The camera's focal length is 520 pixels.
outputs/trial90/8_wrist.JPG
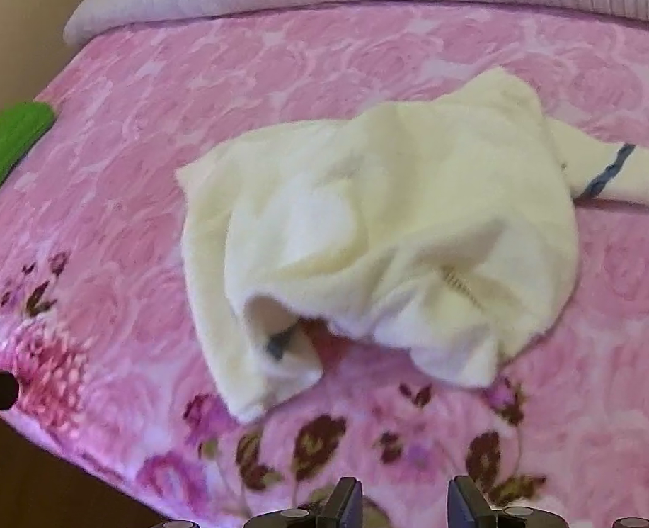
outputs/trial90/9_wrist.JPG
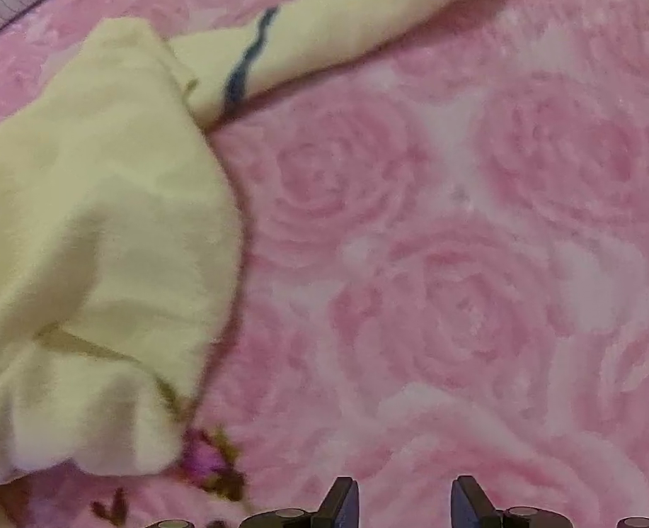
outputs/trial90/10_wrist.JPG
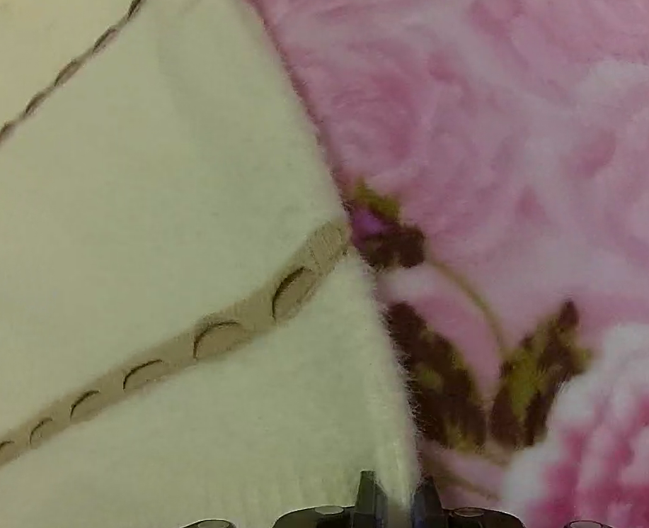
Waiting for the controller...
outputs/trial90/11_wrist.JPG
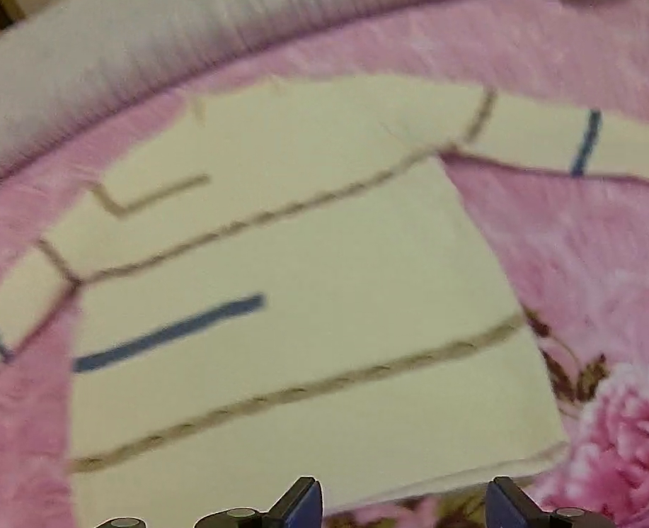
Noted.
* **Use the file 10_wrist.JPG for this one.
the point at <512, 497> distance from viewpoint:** 14.4 cm
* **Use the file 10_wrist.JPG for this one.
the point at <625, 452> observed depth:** 13.5 cm
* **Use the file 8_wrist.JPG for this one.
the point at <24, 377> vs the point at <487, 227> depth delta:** 16.6 cm
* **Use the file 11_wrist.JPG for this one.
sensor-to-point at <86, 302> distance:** 59.8 cm
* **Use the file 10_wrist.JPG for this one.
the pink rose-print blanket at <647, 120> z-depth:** 16.3 cm
